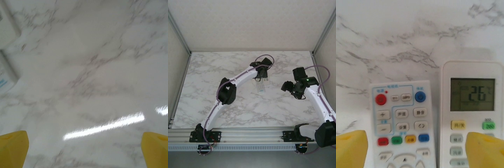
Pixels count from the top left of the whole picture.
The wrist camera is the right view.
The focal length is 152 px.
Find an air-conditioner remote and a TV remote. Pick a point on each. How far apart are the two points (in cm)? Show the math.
Air-conditioner remote: pixel (472, 115), depth ~ 12.2 cm
TV remote: pixel (402, 131), depth ~ 11.6 cm
Difference in the image plane ~ 5.8 cm
Depth difference = 12.2 - 11.6 = 0.6 cm
Distance = sqrt(difference in the image plane**2 + depth difference**2) = sqrt(5.8**2 + 0.6**2) = 5.8 cm
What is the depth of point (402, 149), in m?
0.117
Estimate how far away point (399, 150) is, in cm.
11.7
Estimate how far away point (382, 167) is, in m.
0.117
